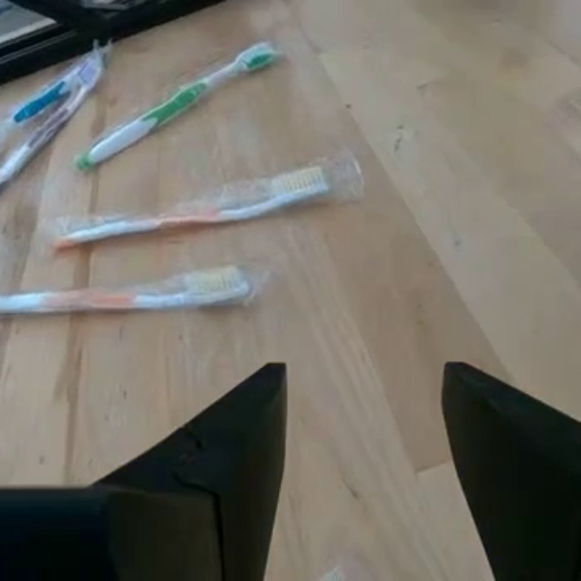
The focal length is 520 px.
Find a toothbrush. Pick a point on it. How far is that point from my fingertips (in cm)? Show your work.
Where the fingertips would meet: pixel (364, 380), depth ≈ 10.9 cm
Toothbrush: pixel (259, 55), depth ≈ 42.5 cm
Forward = object depth - fingertip depth = 42.5 - 10.9 = 31.6 cm
Right of the fingertips ≈ -5.5 cm
Down from the fingertips ≈ -21.2 cm
Total distance = sqrt(forward^2 + right^2 + down^2) = sqrt(31.6^2 + (-5.5)^2 + (-21.2)^2) = 38.4 cm
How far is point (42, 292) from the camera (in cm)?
30.9
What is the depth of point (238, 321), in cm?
25.6
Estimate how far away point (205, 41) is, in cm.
50.9
